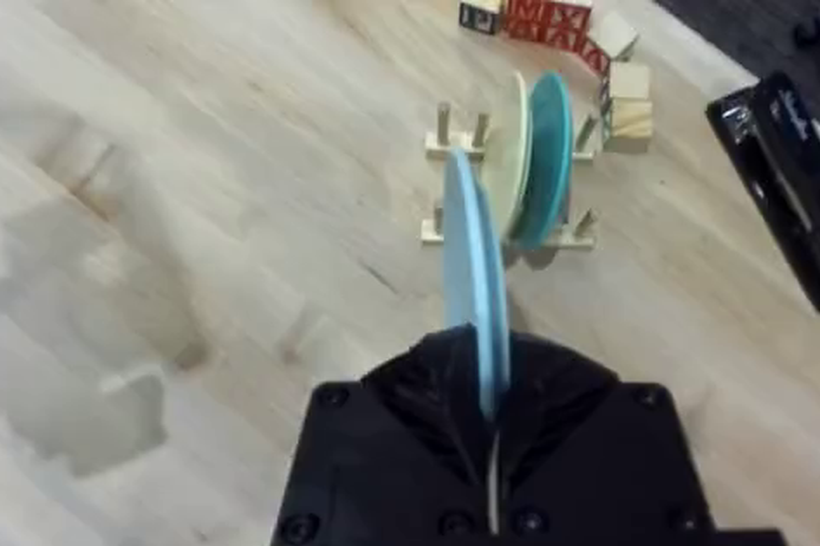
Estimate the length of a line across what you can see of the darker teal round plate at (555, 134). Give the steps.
Physical span ≈ 10.5 cm
Opposite edges: (534, 248), (559, 75)
Apparent span = √((559 − 534)² + (248 − 75)²) = 175 px
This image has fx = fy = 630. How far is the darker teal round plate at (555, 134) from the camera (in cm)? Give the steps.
Distance = focal length × physical span ÷ apparent span = 630 × 10.5 ÷ 175 = 37.8 cm
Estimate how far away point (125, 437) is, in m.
0.432
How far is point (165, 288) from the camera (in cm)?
45.1
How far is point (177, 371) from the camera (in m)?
0.442
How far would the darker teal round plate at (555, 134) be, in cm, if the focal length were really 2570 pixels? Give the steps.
Distance = focal length × physical span ÷ apparent span = 2570 × 10.5 ÷ 175 = 154.2 cm
